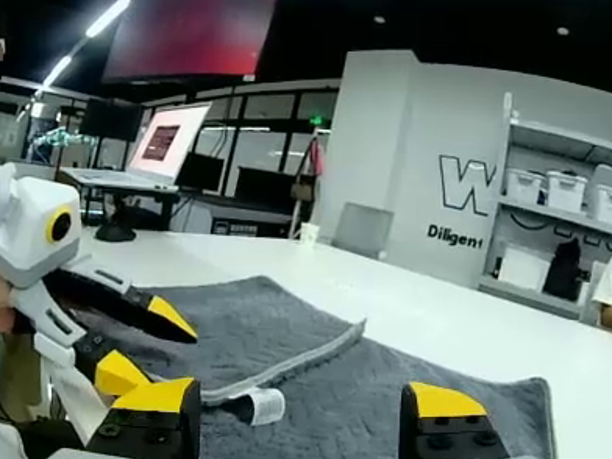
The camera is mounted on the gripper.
> Please report the distance between the lens and the spot at column 344, row 117. [m] A rough figure will do.
Maybe 3.0 meters.
> How far away does the spot at column 242, row 172 sit from the point where this was shot in m? A rough figure will do.
Roughly 4.2 meters.
> Estimate depth: the spot at column 366, row 244. [m] A rough figure will do.
Around 2.7 meters.
> Tell me the distance from the viewpoint to the spot at column 369, row 7. [m] A rough figure will do.
That's 2.3 meters.
> What's the distance to the spot at column 441, row 188 from the camera position in m? A rough figure will do.
I'd say 2.7 meters.
